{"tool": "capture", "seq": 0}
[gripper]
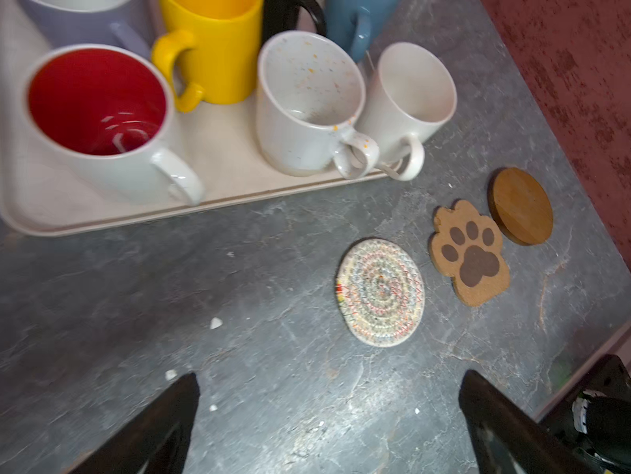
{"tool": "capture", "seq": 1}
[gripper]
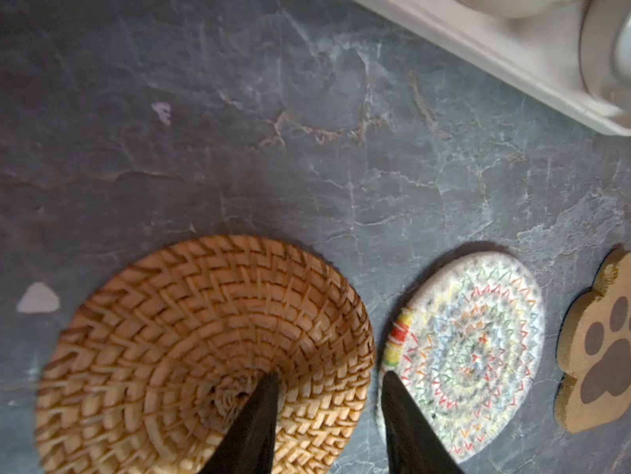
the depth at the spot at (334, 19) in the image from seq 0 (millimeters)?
It's roughly 287 mm from the lens.

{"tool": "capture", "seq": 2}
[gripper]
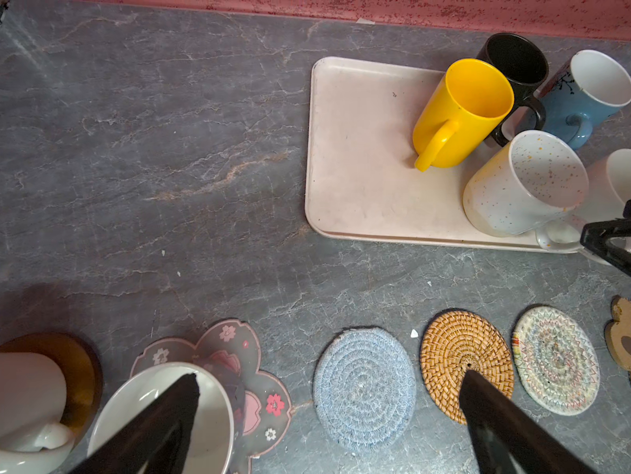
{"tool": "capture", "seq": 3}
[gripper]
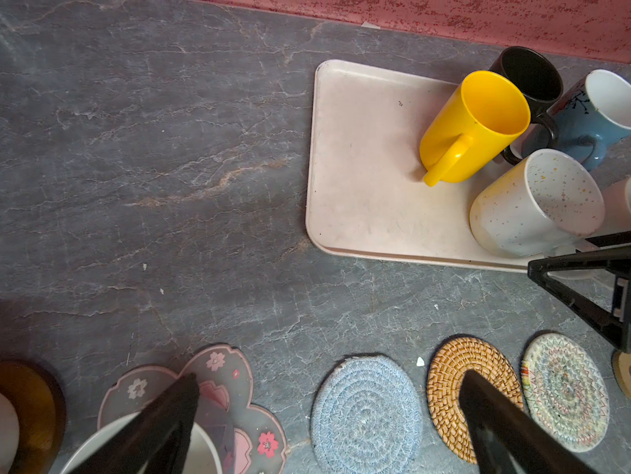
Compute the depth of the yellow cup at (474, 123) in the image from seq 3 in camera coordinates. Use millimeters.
Its depth is about 257 mm.

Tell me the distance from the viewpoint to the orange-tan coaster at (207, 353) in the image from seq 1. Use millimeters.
90 mm.

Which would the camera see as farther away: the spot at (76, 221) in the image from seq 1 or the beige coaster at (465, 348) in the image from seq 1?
Looks like the beige coaster at (465, 348) in the image from seq 1.

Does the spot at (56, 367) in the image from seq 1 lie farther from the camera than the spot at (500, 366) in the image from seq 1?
Nope

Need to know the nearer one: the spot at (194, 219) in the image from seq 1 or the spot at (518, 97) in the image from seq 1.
Looks like the spot at (194, 219) in the image from seq 1.

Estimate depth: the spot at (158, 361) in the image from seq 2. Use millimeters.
It's 265 mm away.

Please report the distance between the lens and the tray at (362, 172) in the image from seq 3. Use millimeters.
I'd estimate 335 mm.

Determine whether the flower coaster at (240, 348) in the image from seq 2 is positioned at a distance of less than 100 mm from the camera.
Nope

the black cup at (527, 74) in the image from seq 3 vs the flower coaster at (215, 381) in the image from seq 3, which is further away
The black cup is the farther one.

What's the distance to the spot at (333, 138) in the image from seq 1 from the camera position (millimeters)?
About 95 mm from the camera.

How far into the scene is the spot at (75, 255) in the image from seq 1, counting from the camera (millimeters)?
Its depth is about 79 mm.

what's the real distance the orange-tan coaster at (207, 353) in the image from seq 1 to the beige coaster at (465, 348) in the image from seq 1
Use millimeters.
Best guess: 114 mm.

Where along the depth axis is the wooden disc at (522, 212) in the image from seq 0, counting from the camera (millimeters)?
It's roughly 363 mm from the lens.

